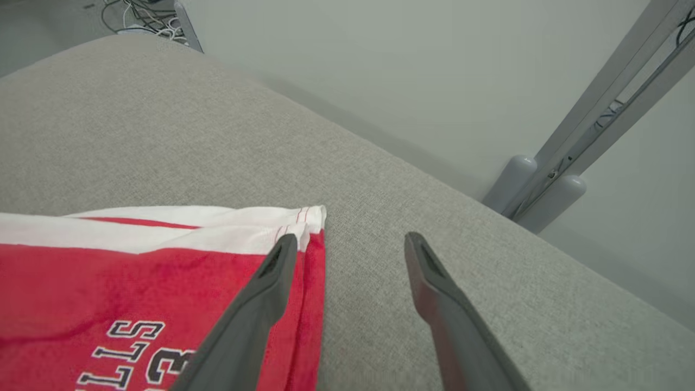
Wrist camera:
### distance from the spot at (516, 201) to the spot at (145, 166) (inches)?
19

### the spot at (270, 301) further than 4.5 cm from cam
yep

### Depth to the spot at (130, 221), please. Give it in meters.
0.19

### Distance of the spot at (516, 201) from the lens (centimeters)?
43

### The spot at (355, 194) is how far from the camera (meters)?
0.24

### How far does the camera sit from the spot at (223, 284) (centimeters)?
16

